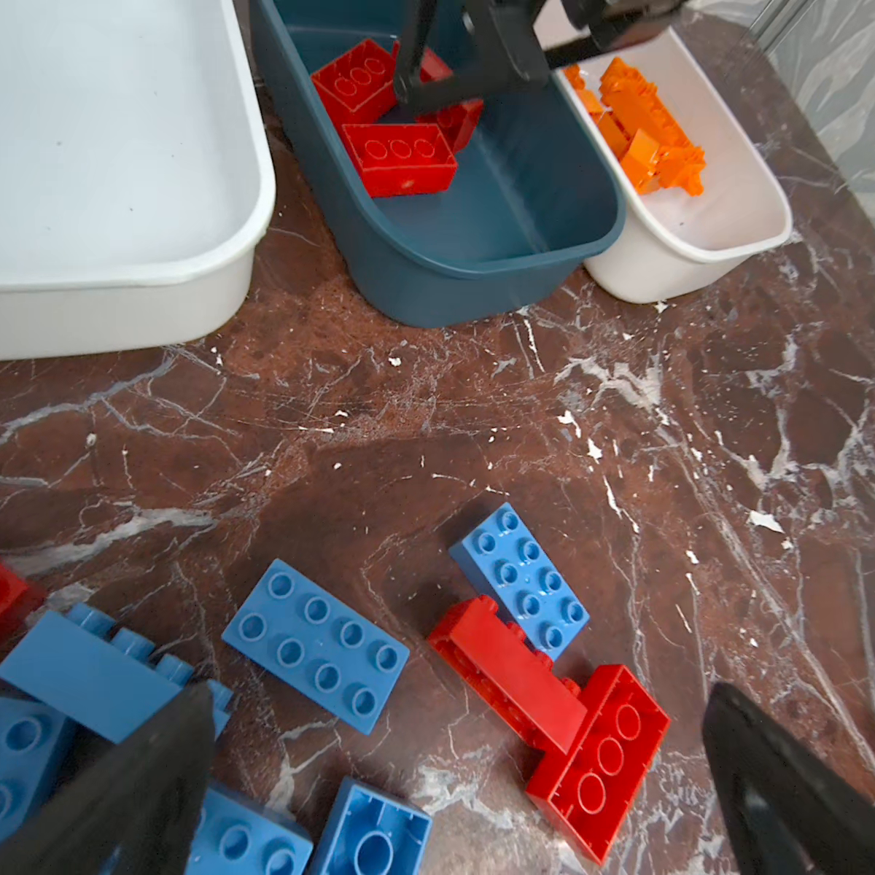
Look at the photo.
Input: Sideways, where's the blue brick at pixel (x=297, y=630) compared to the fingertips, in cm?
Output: 5.9 to the left
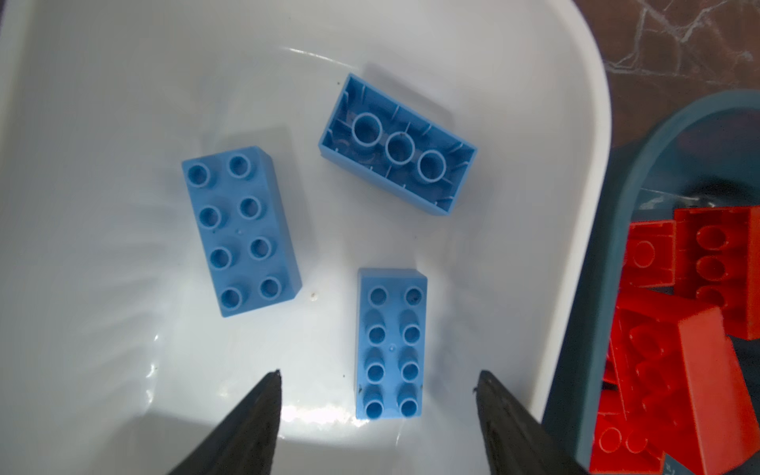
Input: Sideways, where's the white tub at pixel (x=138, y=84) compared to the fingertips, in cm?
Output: 8.4 to the left
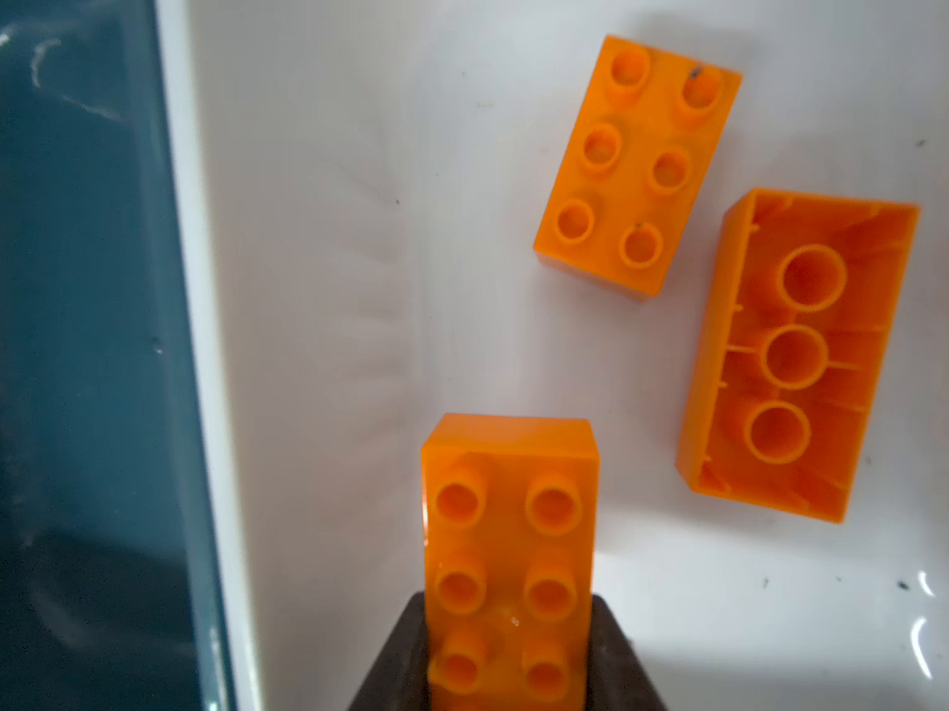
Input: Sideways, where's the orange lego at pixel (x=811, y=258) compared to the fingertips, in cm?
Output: 6.9 to the right
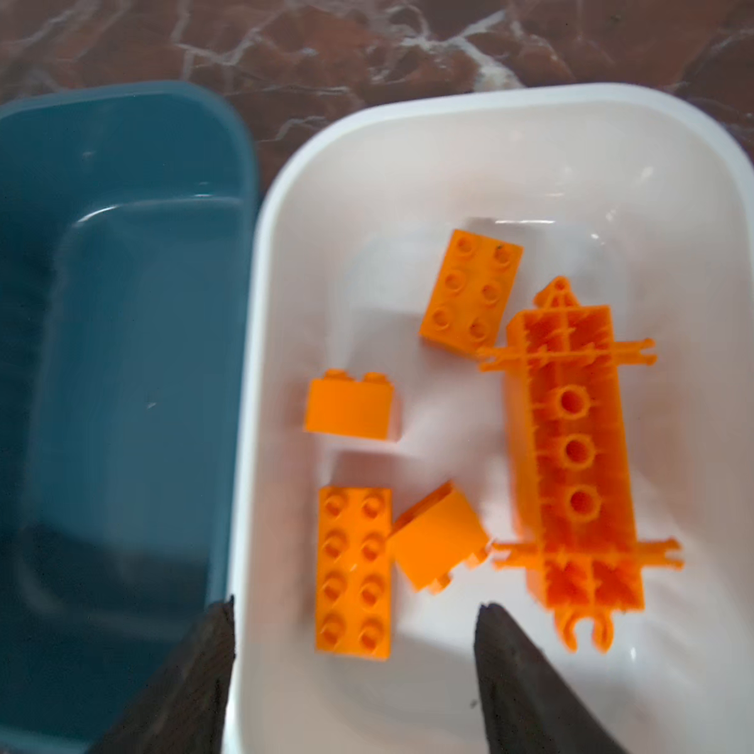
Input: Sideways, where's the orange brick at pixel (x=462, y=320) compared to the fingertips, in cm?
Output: 5.2 to the right
